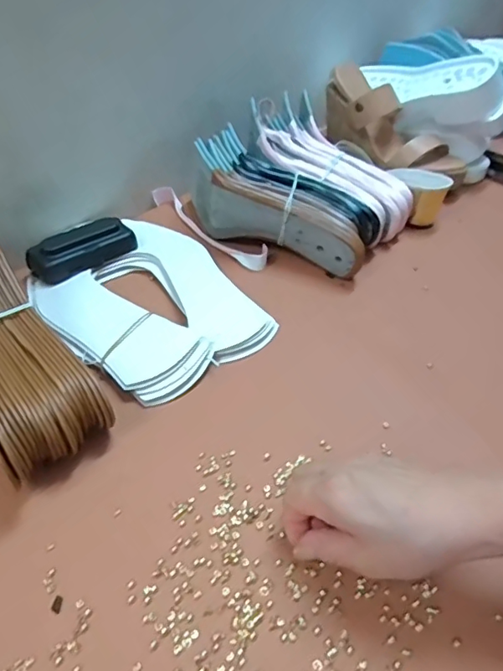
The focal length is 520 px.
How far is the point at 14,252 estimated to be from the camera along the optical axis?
1.731ft

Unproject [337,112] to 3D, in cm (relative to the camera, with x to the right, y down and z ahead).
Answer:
(11.8, -30.5, 71.5)

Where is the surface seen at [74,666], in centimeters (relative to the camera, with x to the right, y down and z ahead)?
(-9.7, 18.2, 28.2)

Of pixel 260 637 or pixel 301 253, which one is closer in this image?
pixel 260 637

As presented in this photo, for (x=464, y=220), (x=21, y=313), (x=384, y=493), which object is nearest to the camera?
(x=384, y=493)

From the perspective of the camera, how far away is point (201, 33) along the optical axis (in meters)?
1.267

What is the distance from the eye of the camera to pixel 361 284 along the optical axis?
54.8 centimetres

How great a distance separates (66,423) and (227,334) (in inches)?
6.39

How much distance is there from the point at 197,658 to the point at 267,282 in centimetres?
34.2

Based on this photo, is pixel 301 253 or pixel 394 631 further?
pixel 301 253

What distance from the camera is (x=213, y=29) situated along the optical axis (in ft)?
4.147

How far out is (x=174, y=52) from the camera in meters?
1.282

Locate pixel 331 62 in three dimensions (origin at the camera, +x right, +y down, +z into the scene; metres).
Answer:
(0.199, -0.683, 1.310)

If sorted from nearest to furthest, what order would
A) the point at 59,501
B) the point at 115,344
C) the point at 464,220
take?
1. the point at 59,501
2. the point at 115,344
3. the point at 464,220

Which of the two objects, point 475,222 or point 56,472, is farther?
point 475,222

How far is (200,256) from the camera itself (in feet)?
1.775

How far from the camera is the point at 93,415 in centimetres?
36.7

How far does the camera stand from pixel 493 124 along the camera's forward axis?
2.199 feet

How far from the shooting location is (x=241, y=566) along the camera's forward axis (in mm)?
327

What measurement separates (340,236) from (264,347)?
0.143 metres

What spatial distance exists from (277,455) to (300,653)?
13.1 centimetres

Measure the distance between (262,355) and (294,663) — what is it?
0.240 metres

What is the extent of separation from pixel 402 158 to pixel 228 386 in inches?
16.94
